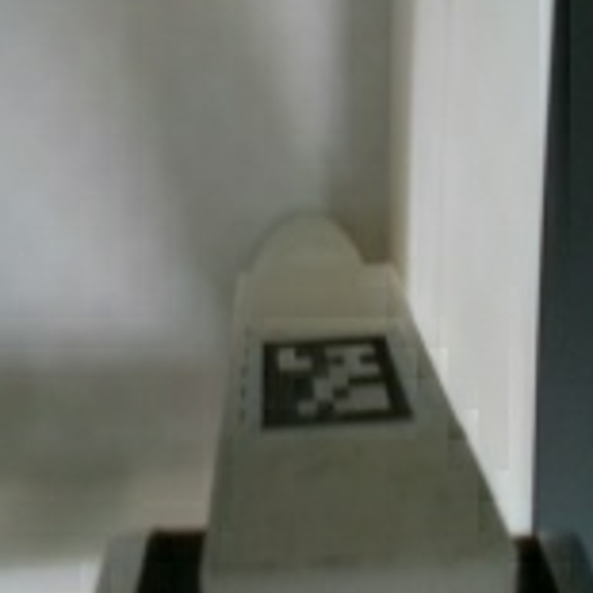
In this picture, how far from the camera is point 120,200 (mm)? around 145 mm
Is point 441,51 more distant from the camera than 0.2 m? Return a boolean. false
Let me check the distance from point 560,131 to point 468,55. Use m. around 0.044 m
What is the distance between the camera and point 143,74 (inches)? around 5.6 in
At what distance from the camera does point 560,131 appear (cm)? around 14.9 cm
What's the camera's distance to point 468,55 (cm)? around 11.8 cm
